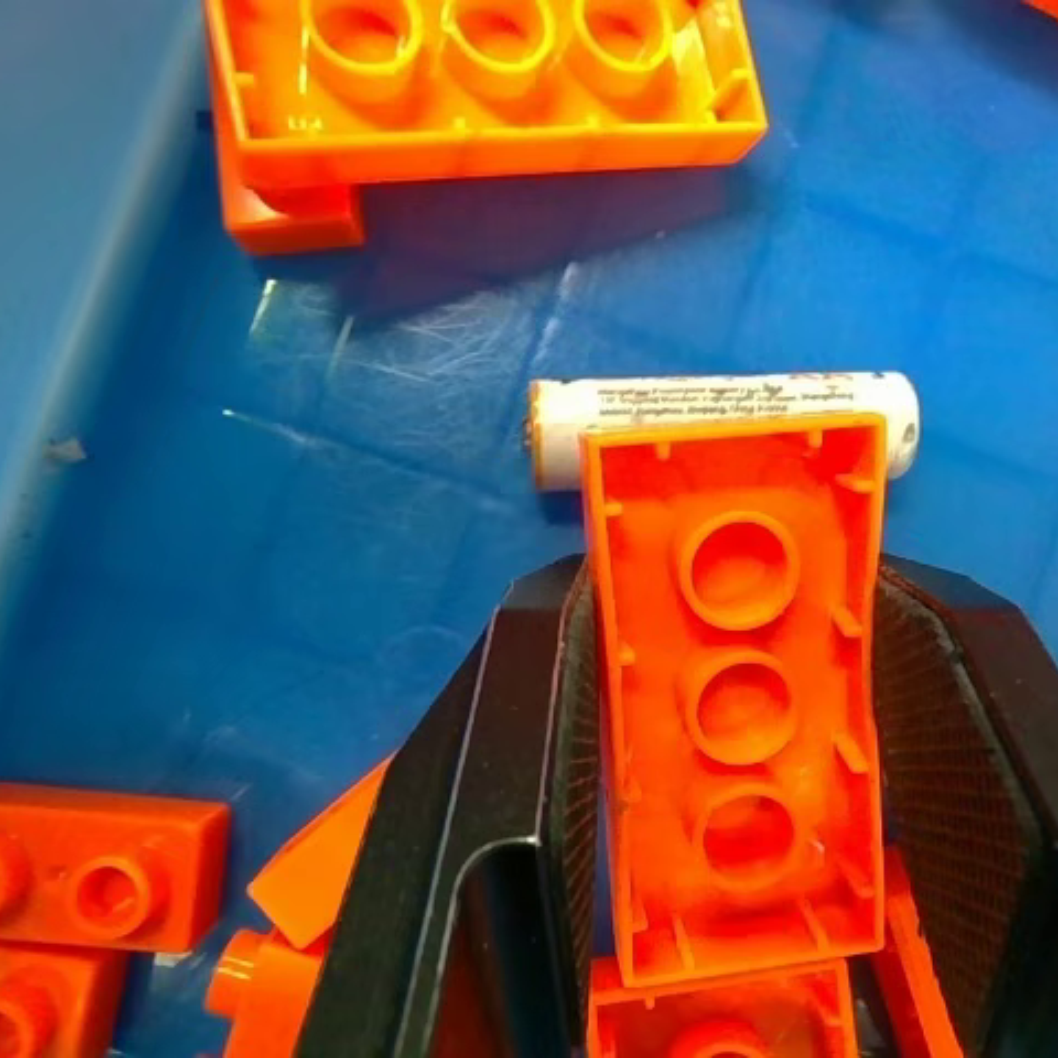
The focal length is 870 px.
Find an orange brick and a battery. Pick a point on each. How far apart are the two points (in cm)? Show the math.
Orange brick: at (45, 865), depth ≈ 9.7 cm
Battery: at (565, 408), depth ≈ 10.5 cm
Offset across the image ≈ 7.8 cm
Depth offset = 10.5 - 9.7 = 0.8 cm
Total distance = √(offset across the image² + depth offset²) = √(7.8² + 0.8²) = 7.8 cm
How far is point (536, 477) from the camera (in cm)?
10.8
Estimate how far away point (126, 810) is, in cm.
10.1
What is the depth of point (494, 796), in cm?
6.2
